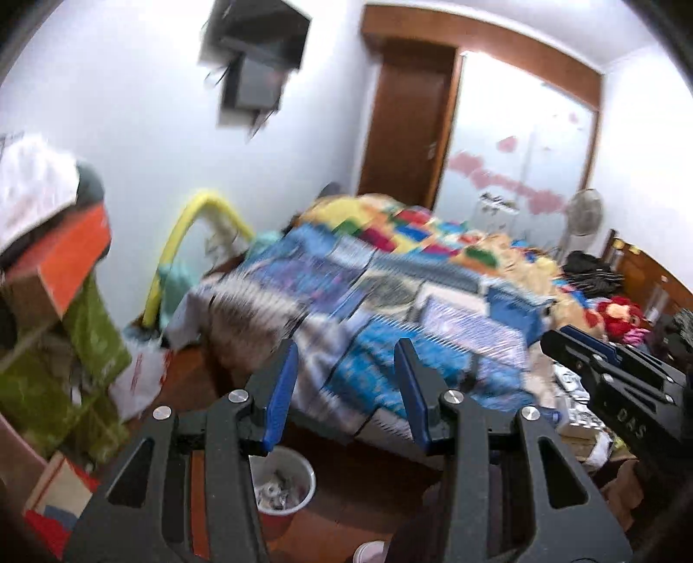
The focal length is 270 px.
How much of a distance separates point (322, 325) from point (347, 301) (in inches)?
5.70

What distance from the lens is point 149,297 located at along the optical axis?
933 mm

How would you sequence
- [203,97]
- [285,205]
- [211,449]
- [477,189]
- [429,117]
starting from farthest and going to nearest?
[429,117], [477,189], [285,205], [203,97], [211,449]

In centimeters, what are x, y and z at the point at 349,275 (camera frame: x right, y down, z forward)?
(0.7, -1.2, 77.2)

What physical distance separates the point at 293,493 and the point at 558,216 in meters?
2.903

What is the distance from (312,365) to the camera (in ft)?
1.691

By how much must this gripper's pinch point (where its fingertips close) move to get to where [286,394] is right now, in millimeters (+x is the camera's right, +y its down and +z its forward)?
(-21, 6, -43)

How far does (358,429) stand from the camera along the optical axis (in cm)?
49.7

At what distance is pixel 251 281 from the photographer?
60.8 centimetres

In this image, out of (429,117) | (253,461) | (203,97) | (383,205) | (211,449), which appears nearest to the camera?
(211,449)

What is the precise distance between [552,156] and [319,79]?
2.199m

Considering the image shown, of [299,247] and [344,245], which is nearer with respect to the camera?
[299,247]

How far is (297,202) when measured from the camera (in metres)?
2.101

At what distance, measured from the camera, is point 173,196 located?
95.0cm

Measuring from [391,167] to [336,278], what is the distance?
2669mm

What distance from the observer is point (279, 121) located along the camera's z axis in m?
1.453

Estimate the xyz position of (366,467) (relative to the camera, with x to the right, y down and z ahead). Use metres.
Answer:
(0.063, 0.603, 0.697)

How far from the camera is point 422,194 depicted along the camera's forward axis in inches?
115.43

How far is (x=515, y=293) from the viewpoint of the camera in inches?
31.14

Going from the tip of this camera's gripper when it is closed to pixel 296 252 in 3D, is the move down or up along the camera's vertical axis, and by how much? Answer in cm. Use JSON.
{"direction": "up", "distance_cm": 12.3}

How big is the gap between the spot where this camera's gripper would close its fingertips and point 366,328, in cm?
45.6

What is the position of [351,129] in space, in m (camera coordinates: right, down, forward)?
(0.045, -1.649, 2.601)

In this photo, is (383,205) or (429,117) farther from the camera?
(429,117)

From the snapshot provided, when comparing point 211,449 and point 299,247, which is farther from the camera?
point 299,247

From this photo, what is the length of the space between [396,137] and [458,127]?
927 millimetres

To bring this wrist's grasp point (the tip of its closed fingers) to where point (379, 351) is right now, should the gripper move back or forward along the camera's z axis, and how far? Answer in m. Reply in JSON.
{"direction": "forward", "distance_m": 0.398}

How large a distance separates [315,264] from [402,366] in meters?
0.701
